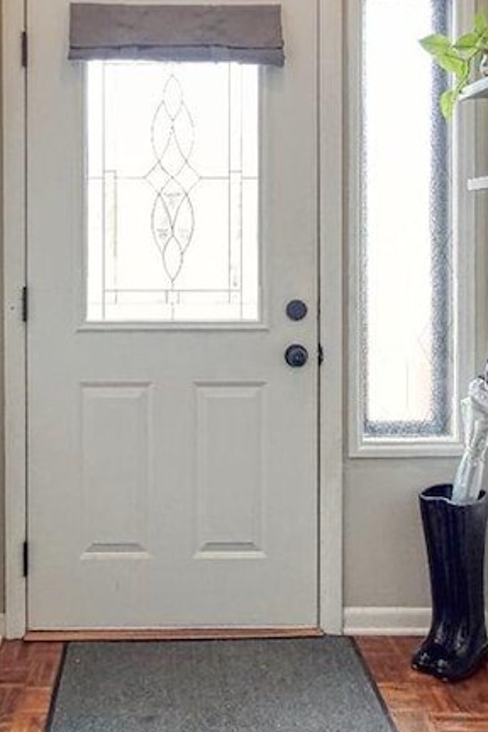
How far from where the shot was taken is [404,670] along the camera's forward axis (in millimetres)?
2770

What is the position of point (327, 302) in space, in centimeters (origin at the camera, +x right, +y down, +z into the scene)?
(27, -22, 281)

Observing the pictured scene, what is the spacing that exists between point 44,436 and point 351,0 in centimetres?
175

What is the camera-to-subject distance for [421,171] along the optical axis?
9.33 ft

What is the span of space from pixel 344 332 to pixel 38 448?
1.08 metres

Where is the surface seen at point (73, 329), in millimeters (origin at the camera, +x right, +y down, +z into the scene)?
(-563, -125, 2764)

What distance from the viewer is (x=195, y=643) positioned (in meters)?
2.87

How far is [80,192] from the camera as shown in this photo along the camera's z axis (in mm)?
2690

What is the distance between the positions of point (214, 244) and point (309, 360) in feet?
1.61

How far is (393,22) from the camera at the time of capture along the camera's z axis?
2761 mm

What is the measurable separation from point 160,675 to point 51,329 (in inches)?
43.2

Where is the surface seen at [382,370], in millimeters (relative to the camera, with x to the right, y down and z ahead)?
(458, 1, 2936)

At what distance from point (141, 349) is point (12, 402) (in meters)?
0.45

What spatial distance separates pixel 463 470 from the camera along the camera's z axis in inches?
106

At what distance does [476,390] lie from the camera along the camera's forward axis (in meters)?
2.67

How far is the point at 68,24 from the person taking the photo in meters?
2.60

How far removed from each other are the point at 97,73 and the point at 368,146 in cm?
94

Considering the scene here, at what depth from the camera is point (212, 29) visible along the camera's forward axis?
2.61 m
